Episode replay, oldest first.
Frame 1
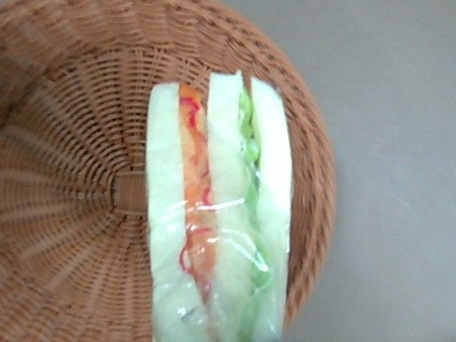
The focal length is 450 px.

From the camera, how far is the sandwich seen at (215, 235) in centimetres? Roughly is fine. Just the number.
13
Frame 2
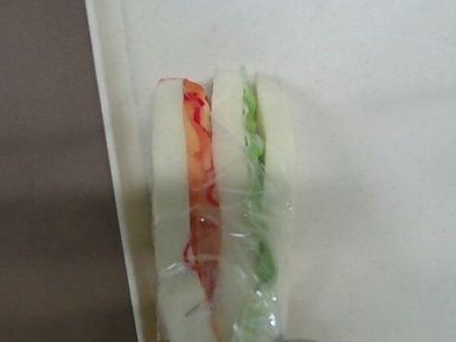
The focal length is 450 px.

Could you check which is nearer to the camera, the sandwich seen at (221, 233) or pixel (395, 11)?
sandwich seen at (221, 233)
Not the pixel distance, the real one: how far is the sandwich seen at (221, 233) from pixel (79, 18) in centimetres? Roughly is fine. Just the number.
12
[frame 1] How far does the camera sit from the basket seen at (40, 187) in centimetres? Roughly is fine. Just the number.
36
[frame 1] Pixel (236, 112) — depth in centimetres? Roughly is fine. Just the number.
15
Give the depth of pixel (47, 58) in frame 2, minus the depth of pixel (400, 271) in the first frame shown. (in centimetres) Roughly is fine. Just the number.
-16
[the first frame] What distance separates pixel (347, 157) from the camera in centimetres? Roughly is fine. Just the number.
36
